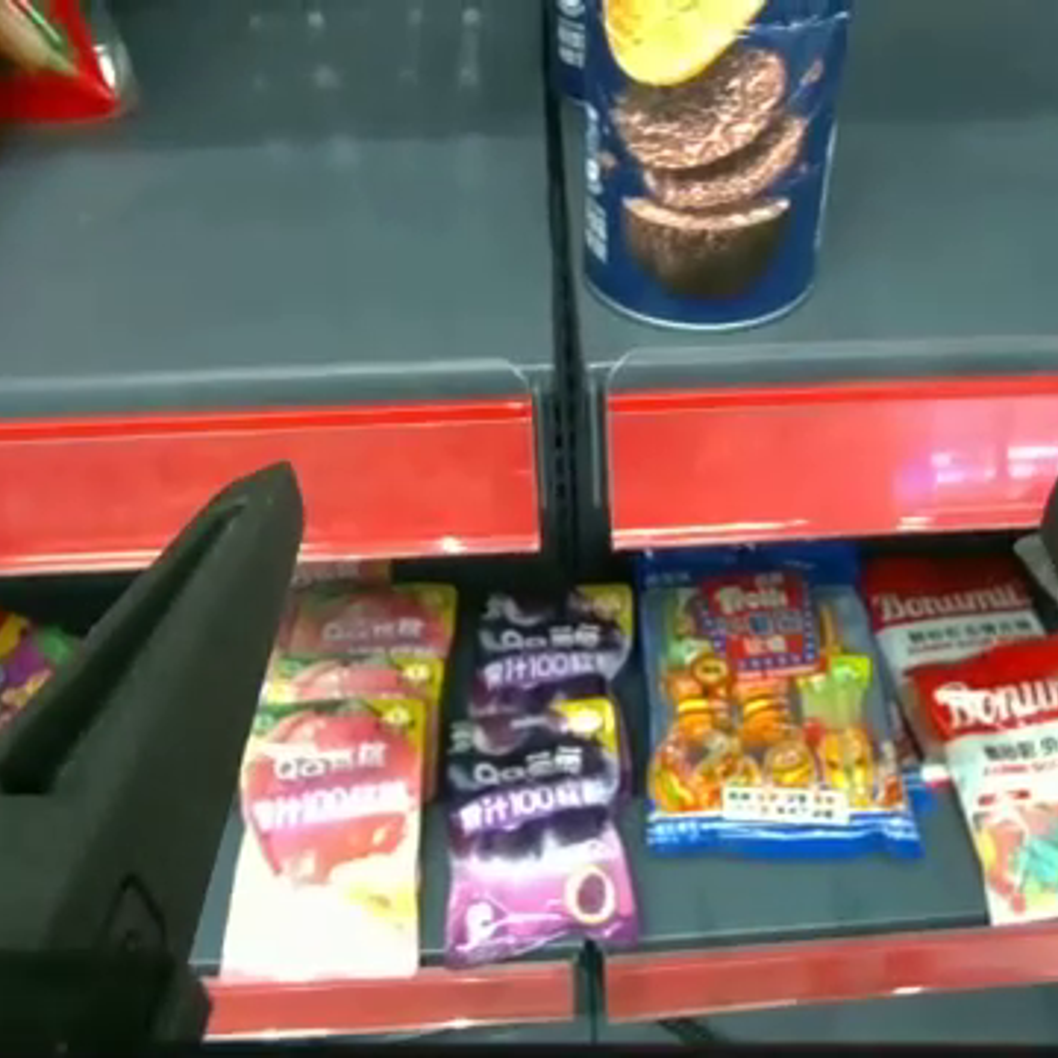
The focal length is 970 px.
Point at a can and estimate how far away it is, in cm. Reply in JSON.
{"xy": [709, 77], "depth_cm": 20.7}
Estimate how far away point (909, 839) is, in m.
0.56
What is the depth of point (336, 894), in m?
0.55
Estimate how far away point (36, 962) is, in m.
0.06
